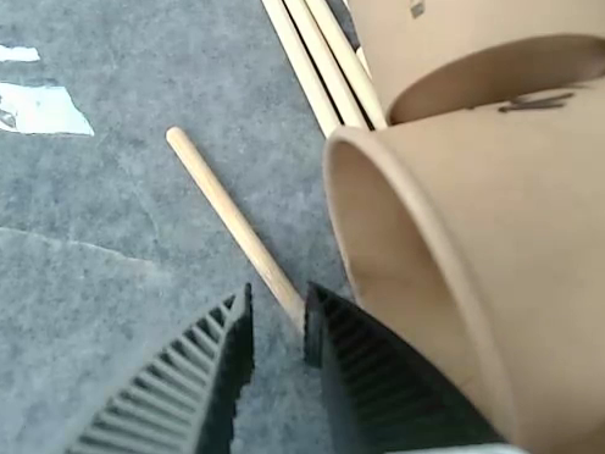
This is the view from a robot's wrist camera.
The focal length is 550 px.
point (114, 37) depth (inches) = 6.7
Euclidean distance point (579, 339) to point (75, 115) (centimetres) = 14.7
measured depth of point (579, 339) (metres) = 0.075
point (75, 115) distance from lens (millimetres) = 165
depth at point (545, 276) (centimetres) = 7.8
